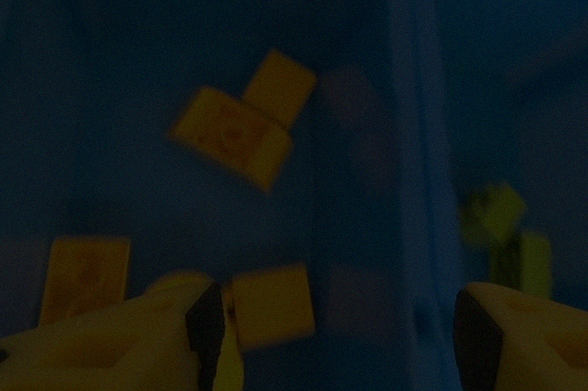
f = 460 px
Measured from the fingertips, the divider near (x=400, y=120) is 94 millimeters away.
